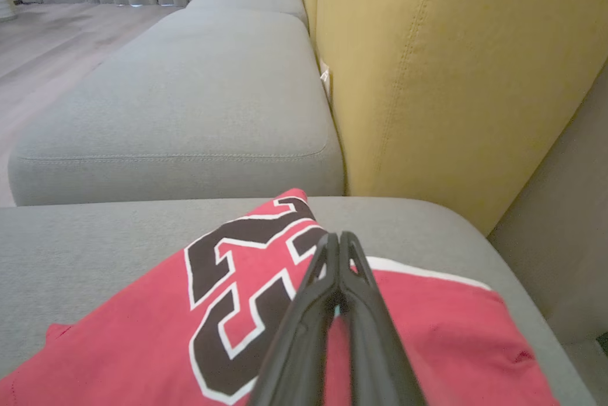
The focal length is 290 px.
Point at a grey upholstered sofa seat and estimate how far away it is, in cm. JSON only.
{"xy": [193, 120], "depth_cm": 48.0}
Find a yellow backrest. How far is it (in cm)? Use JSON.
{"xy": [463, 62], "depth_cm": 33.4}
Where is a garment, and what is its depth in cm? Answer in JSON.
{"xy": [102, 358], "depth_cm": 14.3}
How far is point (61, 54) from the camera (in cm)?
163.8
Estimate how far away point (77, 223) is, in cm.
28.5
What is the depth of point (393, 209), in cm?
36.9
